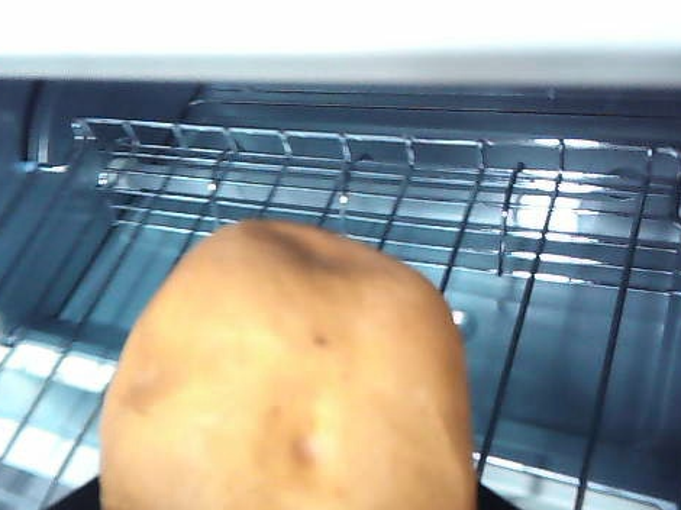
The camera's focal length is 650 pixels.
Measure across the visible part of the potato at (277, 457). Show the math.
Physical size ≈ 5.3 cm
Edges: (100, 457), (471, 457)
Size in the image = 471 − 100 = 371 px
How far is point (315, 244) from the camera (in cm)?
10.1
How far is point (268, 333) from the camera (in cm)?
8.6
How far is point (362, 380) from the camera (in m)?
0.086
